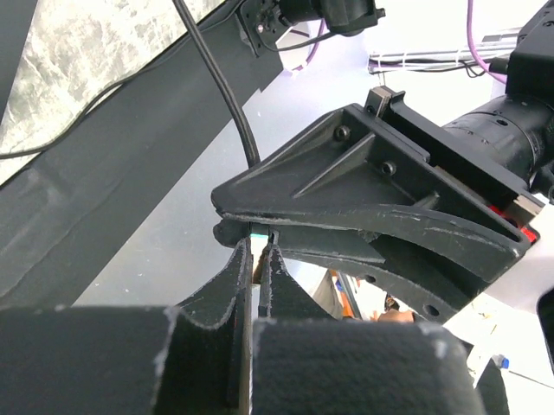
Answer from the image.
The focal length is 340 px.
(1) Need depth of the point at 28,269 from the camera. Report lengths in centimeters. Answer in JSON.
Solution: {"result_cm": 29.4}
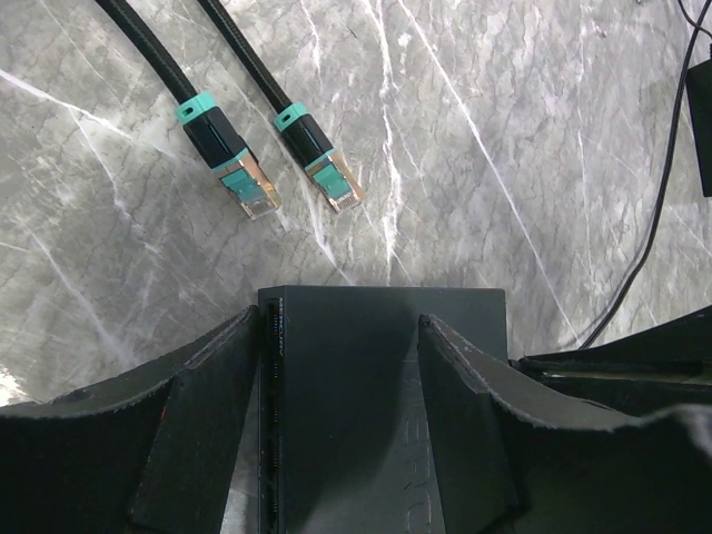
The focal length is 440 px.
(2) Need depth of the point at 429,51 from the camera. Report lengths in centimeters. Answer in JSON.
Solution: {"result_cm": 20.8}
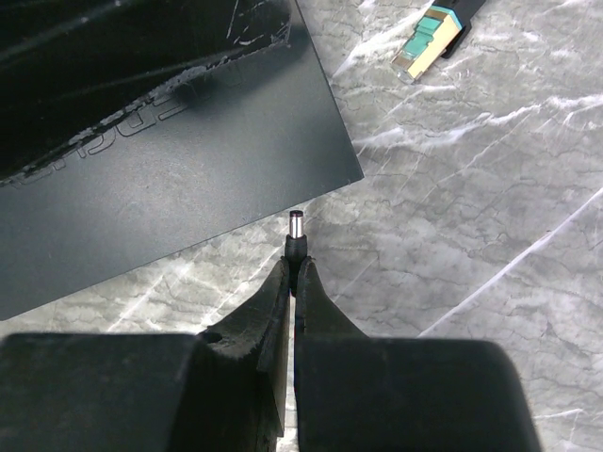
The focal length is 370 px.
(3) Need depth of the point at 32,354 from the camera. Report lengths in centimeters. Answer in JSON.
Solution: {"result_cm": 3.3}
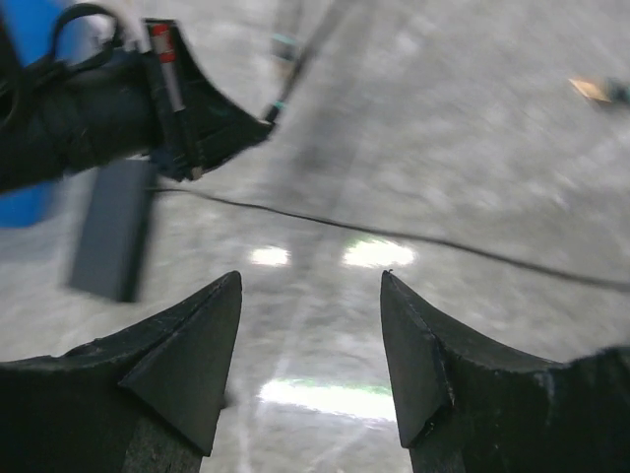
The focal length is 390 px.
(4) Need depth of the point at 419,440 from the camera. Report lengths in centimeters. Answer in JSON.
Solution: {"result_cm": 8.8}
